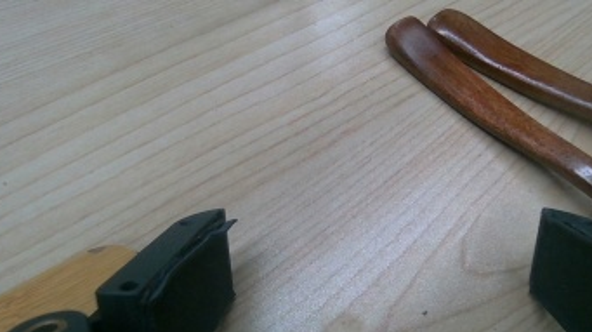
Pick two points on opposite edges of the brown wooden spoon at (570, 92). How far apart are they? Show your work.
Actual span ≈ 1.2 cm
Edge pixels: (562, 110), (577, 79)
Span in pixels = √((577 - 562)² + (110 - 79)²) = 34 px
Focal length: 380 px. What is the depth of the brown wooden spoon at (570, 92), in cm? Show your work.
Distance = focal length × actual span / span in pixels = 380 × 1.2 / 34 = 13.4 cm
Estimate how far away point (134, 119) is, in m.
0.129
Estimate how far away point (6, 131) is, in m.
0.126
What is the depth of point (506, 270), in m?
0.104
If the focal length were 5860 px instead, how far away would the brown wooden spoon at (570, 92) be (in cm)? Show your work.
Distance = focal length × actual span / span in pixels = 5860 × 1.2 / 34 = 206.8 cm
